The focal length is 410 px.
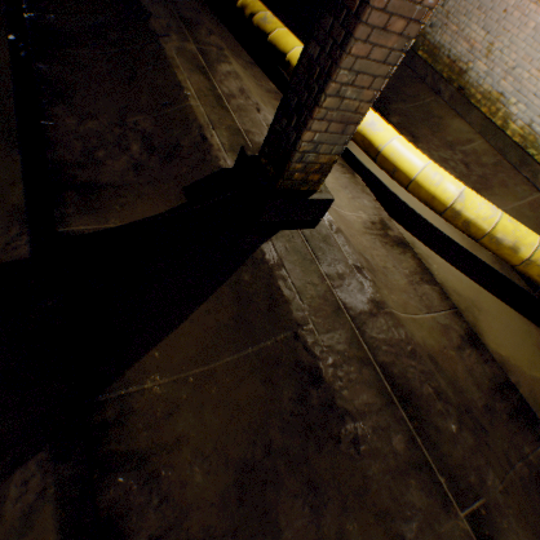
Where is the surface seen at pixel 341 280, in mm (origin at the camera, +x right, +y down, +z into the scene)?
(545, 72, 3121)

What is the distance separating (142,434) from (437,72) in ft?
24.9

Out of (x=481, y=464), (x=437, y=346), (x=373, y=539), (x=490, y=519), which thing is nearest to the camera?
(x=373, y=539)

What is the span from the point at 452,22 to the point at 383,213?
4768 millimetres

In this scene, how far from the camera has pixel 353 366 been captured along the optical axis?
2.67 meters

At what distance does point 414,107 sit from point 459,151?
47.9 inches

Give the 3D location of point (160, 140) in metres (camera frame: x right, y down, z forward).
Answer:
(-0.98, -1.18, 3.68)

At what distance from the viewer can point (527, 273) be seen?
14.4ft

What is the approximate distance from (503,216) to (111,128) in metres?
4.05

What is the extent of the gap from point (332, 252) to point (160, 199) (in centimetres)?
144

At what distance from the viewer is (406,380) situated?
2758 mm

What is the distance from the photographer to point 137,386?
2442mm

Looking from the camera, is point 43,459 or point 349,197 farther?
point 349,197

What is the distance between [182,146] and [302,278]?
1.66 meters

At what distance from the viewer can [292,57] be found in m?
5.26

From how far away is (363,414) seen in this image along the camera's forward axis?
8.14 ft

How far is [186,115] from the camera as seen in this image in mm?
3812

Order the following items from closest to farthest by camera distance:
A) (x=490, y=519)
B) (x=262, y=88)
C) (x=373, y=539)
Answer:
1. (x=373, y=539)
2. (x=490, y=519)
3. (x=262, y=88)

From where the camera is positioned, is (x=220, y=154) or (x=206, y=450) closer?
(x=206, y=450)

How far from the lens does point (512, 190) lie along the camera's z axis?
19.6ft

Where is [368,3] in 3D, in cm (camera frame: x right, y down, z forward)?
(55, -147, 215)

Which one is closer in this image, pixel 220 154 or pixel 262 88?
pixel 220 154

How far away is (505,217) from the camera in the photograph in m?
4.33
